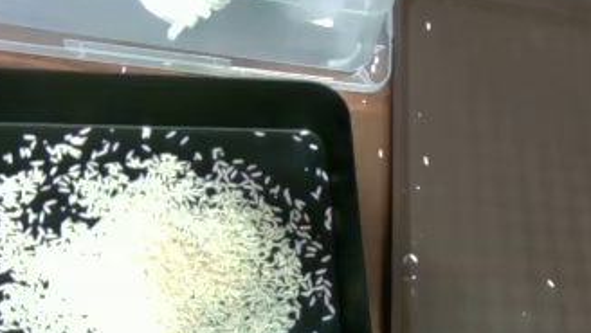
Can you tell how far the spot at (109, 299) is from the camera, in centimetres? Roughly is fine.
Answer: 33 centimetres
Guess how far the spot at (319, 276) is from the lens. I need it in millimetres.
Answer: 347 millimetres
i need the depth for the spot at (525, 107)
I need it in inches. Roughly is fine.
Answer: 17 inches
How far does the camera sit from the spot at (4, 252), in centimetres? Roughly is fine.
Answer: 34 centimetres
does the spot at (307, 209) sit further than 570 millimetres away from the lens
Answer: No
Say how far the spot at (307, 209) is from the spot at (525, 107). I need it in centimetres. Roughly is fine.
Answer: 19 centimetres
